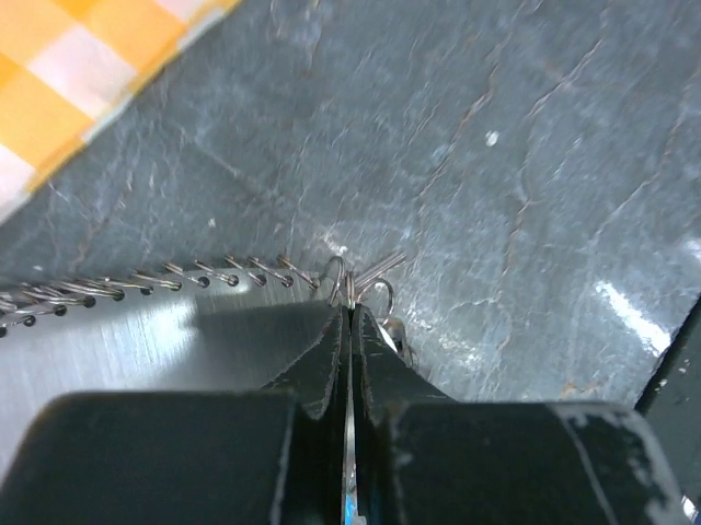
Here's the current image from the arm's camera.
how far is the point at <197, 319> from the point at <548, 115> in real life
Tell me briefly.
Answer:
About 0.193 meters apart.
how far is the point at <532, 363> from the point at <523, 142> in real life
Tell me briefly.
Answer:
About 0.109 meters apart.
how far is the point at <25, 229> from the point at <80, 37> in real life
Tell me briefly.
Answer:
About 0.072 meters apart.
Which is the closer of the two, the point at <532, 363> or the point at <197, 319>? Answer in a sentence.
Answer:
The closer one is the point at <197, 319>.
